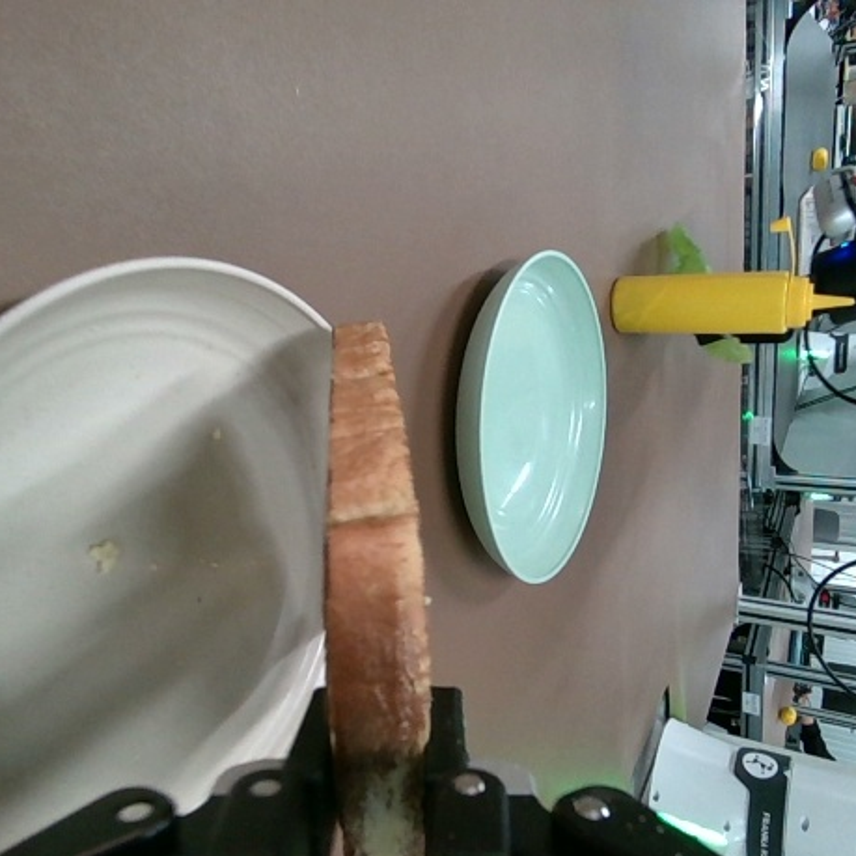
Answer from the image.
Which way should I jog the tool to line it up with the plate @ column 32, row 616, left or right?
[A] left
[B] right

A

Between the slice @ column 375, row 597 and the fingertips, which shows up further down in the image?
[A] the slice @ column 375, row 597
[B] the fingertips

B

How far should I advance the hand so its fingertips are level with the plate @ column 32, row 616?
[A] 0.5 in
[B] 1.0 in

B

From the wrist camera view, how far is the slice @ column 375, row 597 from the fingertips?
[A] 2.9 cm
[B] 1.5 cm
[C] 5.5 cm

C

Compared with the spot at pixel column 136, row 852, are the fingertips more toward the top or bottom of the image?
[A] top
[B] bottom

A

